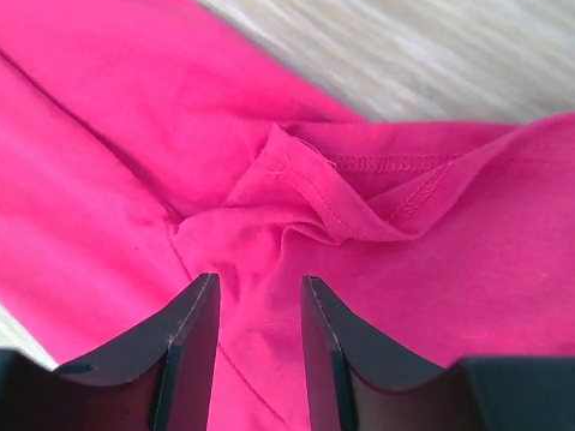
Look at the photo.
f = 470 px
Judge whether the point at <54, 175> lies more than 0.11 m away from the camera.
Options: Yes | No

Yes

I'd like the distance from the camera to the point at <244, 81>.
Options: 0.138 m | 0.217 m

0.217 m

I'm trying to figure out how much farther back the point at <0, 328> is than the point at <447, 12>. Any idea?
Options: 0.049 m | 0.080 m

0.049 m

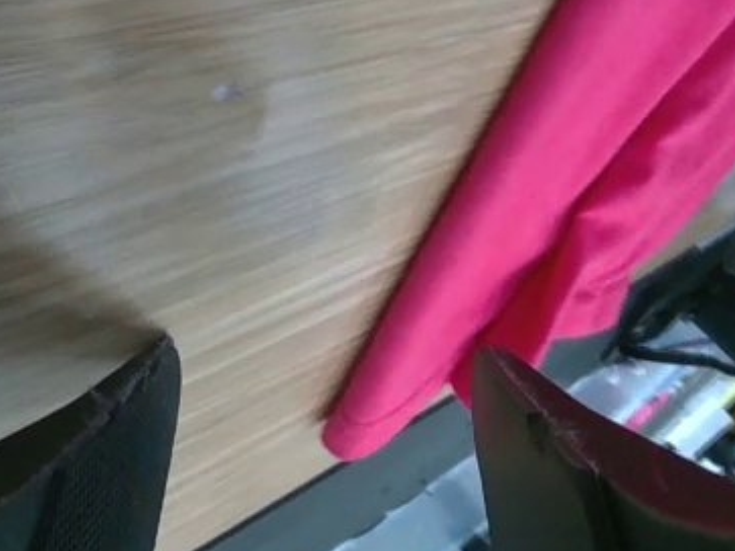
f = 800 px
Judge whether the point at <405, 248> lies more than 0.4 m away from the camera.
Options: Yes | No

No

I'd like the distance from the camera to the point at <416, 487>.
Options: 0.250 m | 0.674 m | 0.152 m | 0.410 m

0.410 m

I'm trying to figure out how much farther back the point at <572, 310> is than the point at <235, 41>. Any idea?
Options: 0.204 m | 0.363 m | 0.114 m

0.204 m

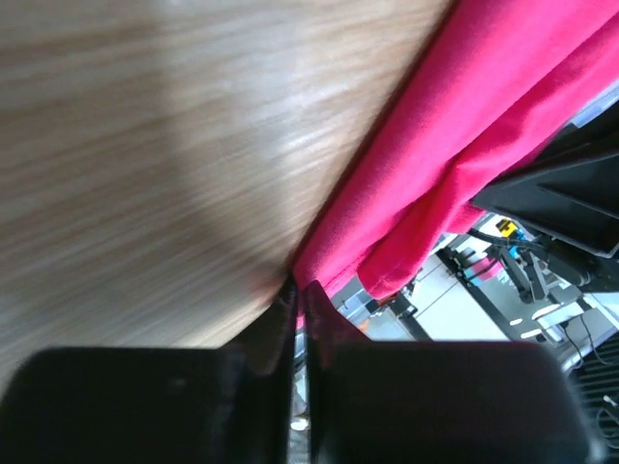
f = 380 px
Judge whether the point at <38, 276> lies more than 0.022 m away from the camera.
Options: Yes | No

Yes

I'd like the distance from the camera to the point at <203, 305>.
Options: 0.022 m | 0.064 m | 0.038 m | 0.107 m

0.107 m

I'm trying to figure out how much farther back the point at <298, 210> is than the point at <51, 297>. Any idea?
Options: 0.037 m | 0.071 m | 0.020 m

0.037 m

